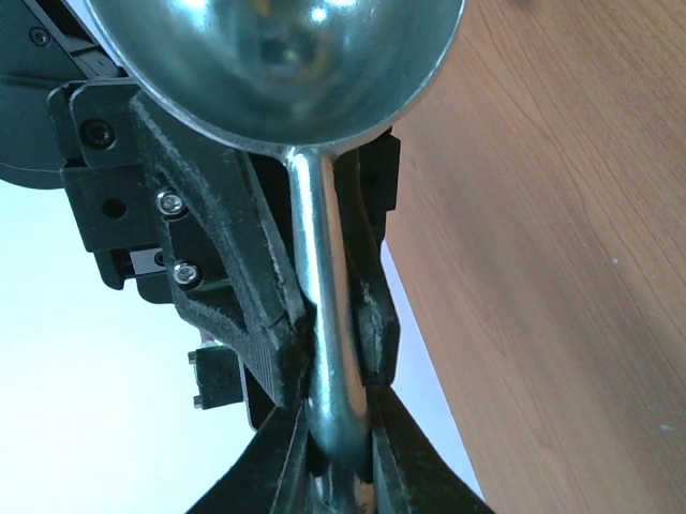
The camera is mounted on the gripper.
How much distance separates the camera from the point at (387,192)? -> The camera is 14.6 centimetres from the point at (387,192).
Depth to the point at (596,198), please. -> Around 27.1 centimetres.
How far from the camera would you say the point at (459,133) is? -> Looks like 41.2 centimetres.
